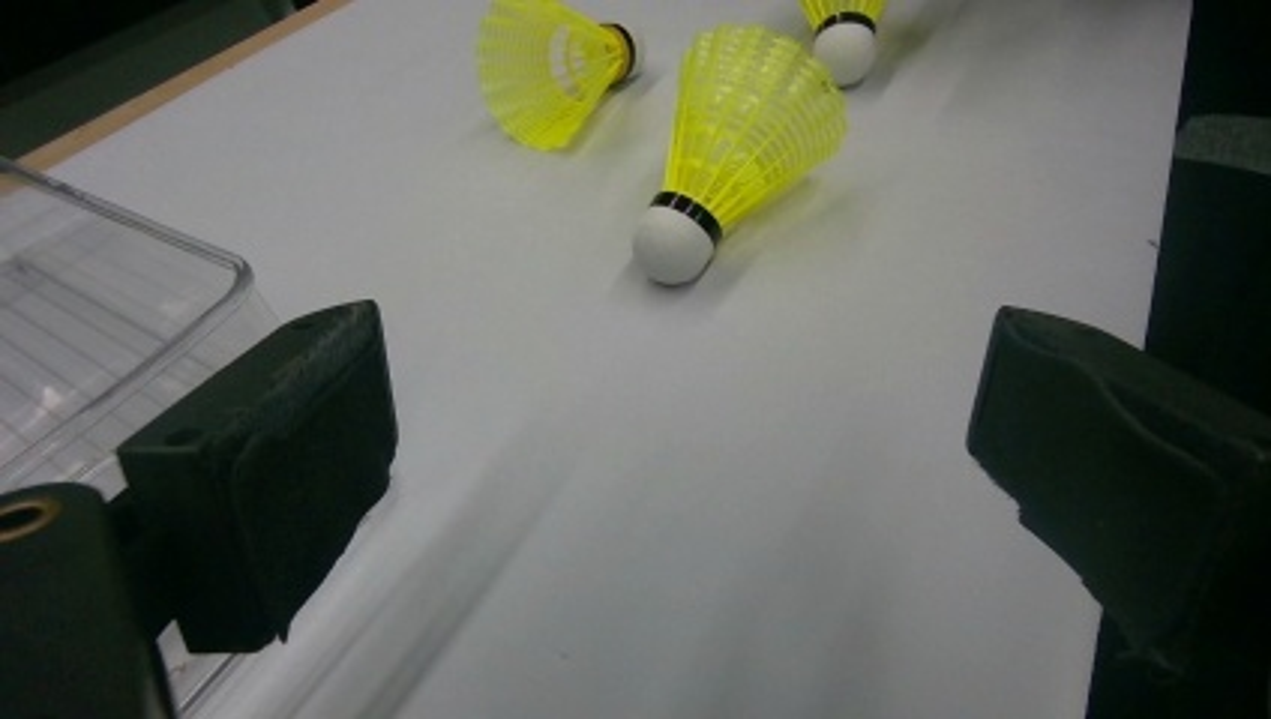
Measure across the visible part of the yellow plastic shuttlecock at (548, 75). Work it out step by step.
True size ≈ 5.7 cm
Edge pixels: (478, 49), (601, 96)
Size in pixels = √((601 − 478)² + (96 − 49)²) = 132 px
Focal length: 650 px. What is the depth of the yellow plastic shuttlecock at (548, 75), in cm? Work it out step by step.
Distance from the camera = focal length × true size / size in pixels = 650 × 5.7 / 132 = 28.1 cm
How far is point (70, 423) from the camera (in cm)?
10.5
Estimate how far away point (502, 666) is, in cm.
14.7
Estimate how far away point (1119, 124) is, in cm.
25.4
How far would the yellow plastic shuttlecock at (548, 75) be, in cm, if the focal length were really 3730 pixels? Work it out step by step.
Distance from the camera = focal length × true size / size in pixels = 3730 × 5.7 / 132 = 161.1 cm
